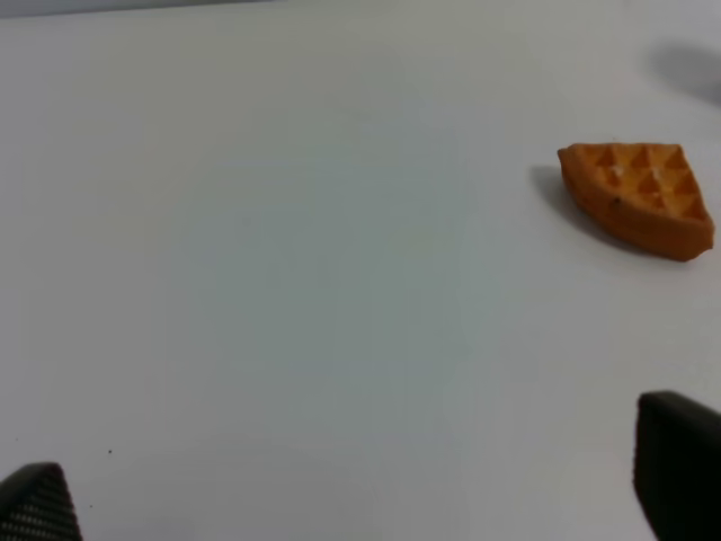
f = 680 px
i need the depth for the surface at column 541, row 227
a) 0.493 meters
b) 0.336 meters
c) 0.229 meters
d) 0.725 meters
b
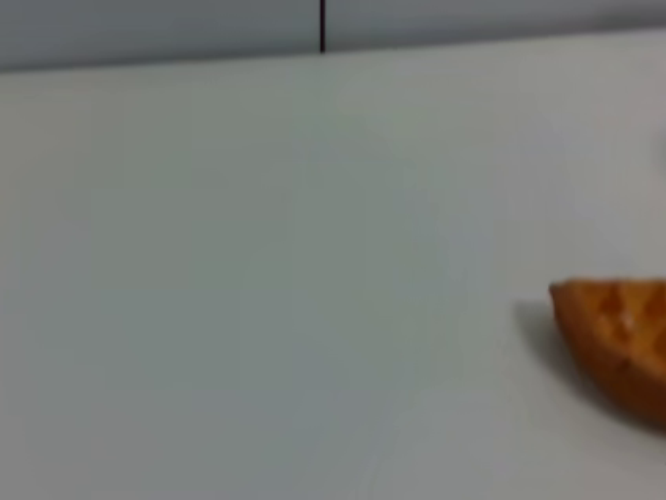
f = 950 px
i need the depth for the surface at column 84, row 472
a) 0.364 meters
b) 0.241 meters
a
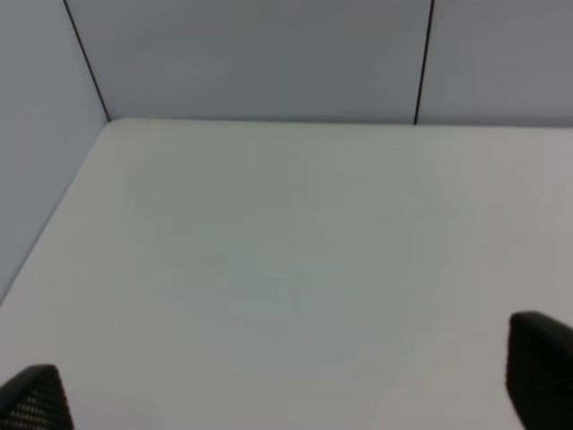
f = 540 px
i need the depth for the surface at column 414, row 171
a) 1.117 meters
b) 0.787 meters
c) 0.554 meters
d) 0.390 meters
c
